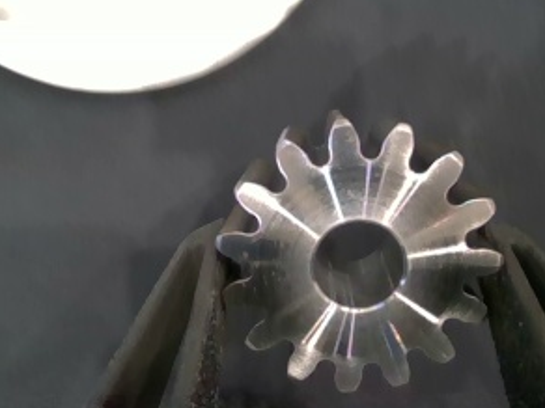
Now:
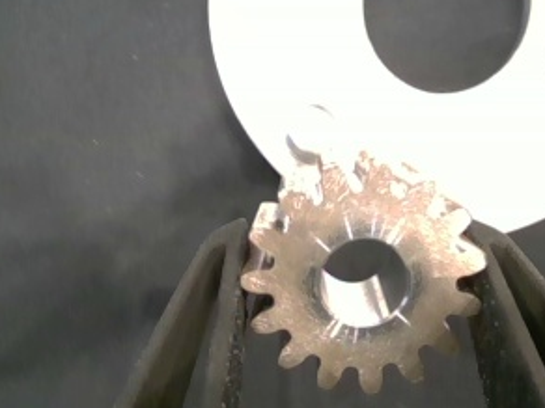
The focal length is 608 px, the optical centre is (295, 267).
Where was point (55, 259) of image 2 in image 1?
out of view
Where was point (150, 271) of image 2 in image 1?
out of view
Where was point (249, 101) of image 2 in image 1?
out of view
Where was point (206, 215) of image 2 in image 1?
out of view
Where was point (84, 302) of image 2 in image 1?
out of view
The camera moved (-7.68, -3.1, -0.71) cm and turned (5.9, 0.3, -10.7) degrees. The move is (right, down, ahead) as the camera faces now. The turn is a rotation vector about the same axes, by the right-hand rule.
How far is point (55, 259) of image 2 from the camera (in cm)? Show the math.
Same point in image 1: out of view, so can't triangulate
Depth ≈ 19.4 cm
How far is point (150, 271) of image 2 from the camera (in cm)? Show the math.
Same point in image 1: out of view, so can't triangulate
Depth ≈ 19.3 cm
